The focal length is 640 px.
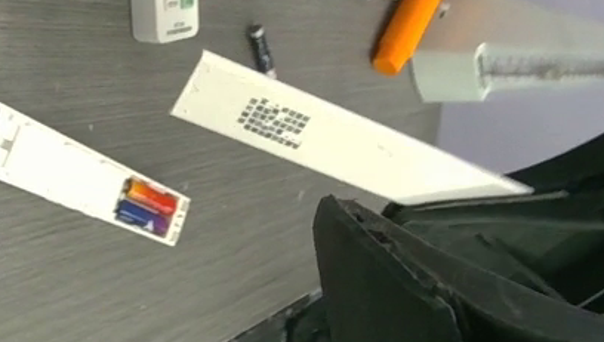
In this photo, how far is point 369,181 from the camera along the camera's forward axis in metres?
0.263

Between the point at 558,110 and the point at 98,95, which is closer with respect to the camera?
the point at 98,95

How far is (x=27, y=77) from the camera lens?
27.5cm

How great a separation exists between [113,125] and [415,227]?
16.2cm

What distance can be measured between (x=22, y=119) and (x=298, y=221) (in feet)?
1.060

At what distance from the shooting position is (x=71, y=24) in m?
0.291

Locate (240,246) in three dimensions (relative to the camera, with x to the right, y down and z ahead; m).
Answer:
(-0.046, 0.055, 0.474)

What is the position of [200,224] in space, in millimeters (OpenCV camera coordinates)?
(-68, 35, 422)

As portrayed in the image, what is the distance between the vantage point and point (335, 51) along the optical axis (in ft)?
1.810

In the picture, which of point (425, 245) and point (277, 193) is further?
point (277, 193)

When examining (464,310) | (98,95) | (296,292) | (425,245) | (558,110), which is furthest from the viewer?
(558,110)

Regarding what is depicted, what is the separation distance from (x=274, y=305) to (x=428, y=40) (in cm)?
33.5

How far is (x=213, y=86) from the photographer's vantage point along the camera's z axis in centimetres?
22.4

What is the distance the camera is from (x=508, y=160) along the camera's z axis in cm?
86.2

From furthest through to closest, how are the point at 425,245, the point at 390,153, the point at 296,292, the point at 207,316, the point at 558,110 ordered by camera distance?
the point at 558,110
the point at 296,292
the point at 207,316
the point at 390,153
the point at 425,245

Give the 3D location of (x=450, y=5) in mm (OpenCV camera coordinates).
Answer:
(156, -179, 719)

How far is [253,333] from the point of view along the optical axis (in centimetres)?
51.7

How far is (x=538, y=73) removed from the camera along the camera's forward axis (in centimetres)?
69.8

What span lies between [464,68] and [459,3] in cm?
7.5

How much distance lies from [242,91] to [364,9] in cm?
38.6

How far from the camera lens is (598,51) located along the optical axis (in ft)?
2.173

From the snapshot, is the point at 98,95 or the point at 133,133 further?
the point at 133,133

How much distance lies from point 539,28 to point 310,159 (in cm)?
50.6
